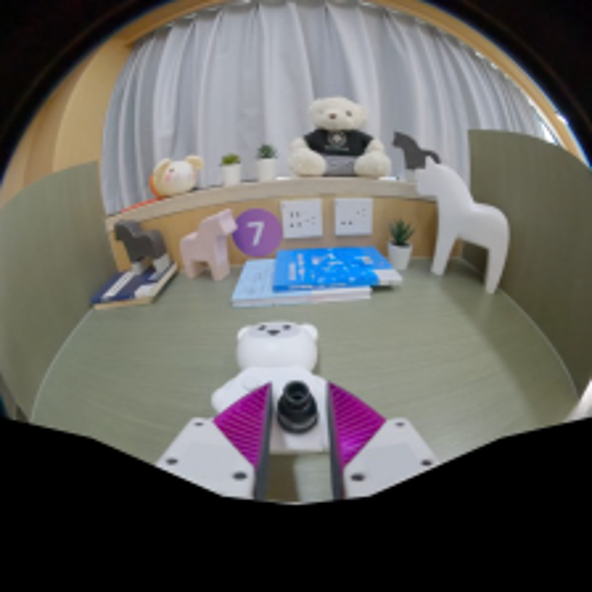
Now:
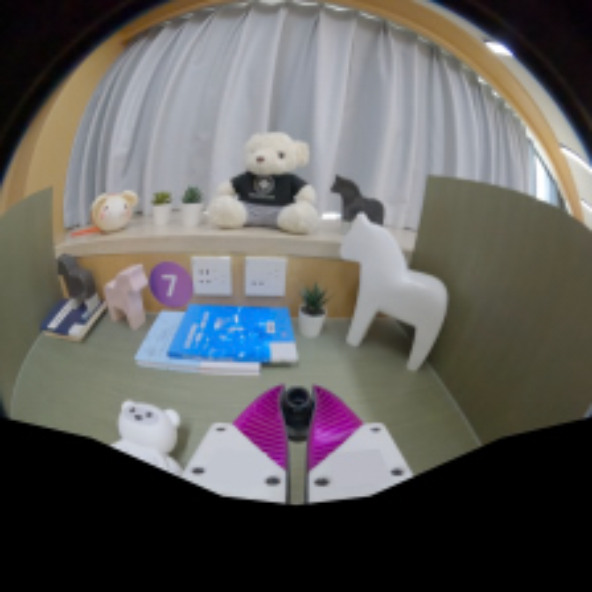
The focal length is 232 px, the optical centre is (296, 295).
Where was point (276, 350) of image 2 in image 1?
[381, 274]
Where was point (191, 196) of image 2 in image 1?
[266, 152]
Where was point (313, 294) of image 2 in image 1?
[398, 229]
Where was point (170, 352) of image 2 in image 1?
[275, 286]
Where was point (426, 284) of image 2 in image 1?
[491, 212]
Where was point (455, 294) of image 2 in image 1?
[511, 222]
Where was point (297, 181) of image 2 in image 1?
[364, 136]
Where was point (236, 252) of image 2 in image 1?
[325, 194]
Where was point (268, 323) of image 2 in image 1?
[363, 257]
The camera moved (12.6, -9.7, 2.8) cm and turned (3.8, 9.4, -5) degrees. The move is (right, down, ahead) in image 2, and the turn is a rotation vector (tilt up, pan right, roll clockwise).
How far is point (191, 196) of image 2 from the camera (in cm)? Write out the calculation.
Same point in image 1: (266, 152)
Lens distortion: too large to triangulate
Depth by eye ≈ 48.4 cm
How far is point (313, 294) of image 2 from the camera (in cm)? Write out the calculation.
Same point in image 1: (398, 229)
Lens distortion: too large to triangulate
Depth by eye ≈ 47.4 cm
